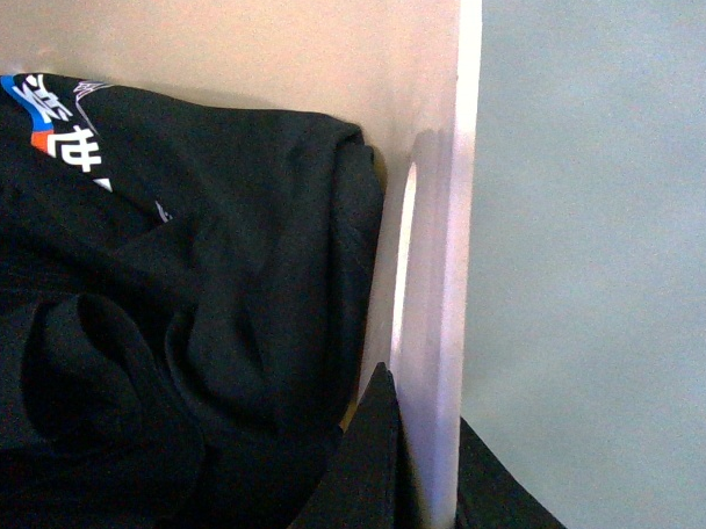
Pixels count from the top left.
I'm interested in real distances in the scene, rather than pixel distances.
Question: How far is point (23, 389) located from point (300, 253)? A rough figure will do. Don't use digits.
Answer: thirteen centimetres

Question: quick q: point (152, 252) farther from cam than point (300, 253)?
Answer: yes

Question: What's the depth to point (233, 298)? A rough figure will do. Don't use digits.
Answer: twenty-one centimetres

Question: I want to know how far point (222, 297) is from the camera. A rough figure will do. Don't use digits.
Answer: twenty-one centimetres

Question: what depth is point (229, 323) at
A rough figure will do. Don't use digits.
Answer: twenty centimetres

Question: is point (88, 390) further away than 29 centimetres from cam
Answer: no

